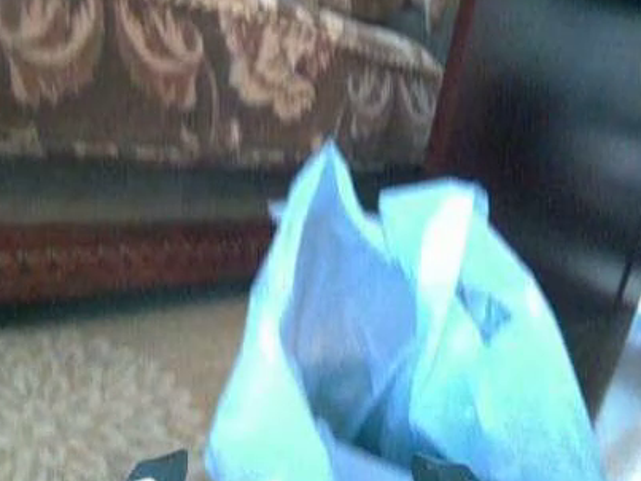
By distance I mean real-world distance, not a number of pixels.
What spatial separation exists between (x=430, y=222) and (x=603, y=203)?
975 mm

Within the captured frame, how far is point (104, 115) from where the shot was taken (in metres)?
0.689

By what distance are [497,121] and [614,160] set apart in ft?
1.607

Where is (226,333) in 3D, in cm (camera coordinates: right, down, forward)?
(-18.0, 13.3, 97.1)

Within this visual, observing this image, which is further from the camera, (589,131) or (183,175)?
(589,131)

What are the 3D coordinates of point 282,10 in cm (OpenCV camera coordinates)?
(-6.7, -28.9, 89.9)

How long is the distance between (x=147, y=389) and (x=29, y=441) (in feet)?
0.603

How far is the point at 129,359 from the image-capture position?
82.4 cm

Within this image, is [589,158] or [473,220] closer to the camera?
[473,220]

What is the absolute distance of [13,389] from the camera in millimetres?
685

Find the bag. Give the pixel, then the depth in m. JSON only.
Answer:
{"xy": [396, 325], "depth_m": 0.358}

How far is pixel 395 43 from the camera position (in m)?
1.132

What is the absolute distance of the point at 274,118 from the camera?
883 mm

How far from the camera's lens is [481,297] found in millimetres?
360

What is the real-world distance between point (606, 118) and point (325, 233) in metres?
0.935

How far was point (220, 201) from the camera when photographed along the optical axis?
37.14 inches

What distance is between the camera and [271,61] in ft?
2.846

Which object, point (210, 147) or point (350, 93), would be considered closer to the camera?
point (210, 147)
